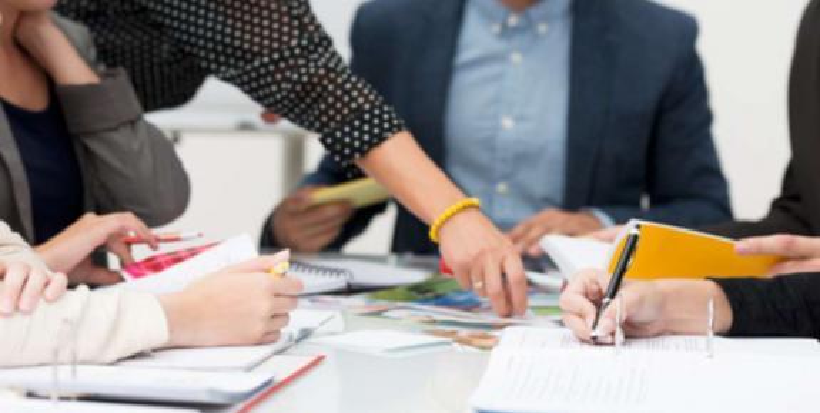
Which is at a greater distance from the camera, the white paper document seen at (382,342) or the spiral notebook seen at (351,275)?
The spiral notebook

what is distance of the yellow notebook seen at (686,255) to the camera
[m] Roughly is fine.
About 2.0 m

Can you estimate how long the yellow notebook seen at (686,255) is in m? Roughly is fine.
About 0.2 m

